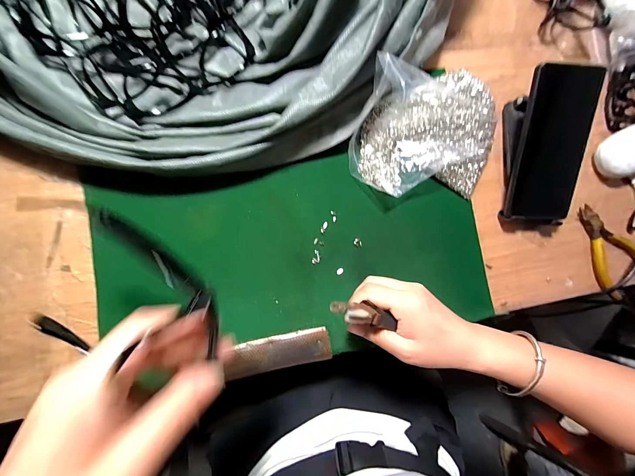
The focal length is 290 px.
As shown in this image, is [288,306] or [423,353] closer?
[423,353]

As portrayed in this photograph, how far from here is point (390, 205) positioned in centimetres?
34.2

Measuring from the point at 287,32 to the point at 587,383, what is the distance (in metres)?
0.411

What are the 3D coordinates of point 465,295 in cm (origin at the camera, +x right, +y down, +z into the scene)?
(17.0, 6.6, 33.9)

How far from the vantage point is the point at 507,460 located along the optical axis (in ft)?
3.674

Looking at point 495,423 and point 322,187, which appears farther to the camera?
point 495,423

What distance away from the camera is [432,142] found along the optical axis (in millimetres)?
334

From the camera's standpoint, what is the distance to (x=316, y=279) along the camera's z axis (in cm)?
32.6

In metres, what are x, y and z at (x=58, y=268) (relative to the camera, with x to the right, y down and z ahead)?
(-0.259, 0.030, 0.295)

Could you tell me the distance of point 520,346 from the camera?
10.06 inches

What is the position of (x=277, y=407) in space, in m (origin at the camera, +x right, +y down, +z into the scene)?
(-0.051, 0.216, 0.374)

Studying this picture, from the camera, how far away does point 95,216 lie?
0.992 ft

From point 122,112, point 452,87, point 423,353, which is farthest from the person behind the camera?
point 452,87

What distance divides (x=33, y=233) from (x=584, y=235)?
2.054ft

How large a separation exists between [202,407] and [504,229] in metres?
0.370

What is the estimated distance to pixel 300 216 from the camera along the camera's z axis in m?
0.328

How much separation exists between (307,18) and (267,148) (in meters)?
0.128

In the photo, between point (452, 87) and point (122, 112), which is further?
point (452, 87)

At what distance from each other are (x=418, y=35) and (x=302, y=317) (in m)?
0.314

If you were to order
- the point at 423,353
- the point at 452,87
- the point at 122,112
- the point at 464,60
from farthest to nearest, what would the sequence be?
the point at 464,60, the point at 452,87, the point at 122,112, the point at 423,353

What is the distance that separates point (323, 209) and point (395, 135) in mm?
119

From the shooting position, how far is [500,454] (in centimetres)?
114.0

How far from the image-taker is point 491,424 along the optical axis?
1.116 meters
